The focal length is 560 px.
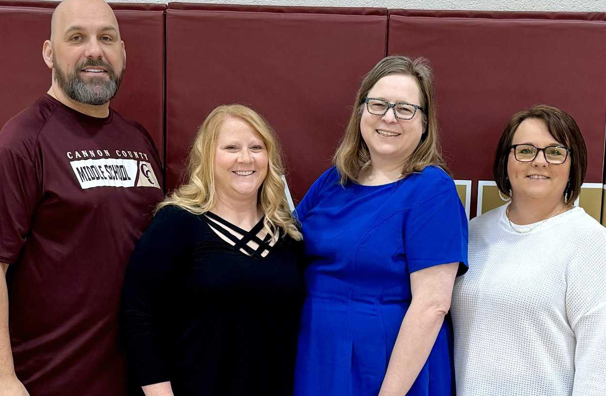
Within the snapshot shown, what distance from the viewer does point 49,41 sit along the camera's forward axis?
168 centimetres

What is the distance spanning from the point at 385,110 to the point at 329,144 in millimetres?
499

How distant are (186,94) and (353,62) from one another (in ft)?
1.99

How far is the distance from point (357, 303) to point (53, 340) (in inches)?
33.1

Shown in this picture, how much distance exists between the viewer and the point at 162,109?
2.01 metres

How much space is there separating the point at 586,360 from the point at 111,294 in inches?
50.2

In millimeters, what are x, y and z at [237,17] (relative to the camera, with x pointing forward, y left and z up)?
(1973, 232, 637)

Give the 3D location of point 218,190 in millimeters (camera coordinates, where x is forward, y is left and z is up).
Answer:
(1565, 236, 21)

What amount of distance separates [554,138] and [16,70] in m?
1.78

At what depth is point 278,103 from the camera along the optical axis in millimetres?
2005

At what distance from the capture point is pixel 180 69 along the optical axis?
1.99 m

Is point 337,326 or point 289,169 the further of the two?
point 289,169

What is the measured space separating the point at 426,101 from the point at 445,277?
0.50 meters

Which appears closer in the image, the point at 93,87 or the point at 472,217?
the point at 93,87

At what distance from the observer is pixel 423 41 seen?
199 centimetres

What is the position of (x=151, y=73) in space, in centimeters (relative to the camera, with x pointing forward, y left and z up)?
(199, 54, 44)

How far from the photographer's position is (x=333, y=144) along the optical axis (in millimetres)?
2040

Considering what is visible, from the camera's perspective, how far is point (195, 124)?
2010 millimetres

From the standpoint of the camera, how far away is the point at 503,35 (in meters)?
1.98

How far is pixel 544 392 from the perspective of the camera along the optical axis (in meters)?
1.47
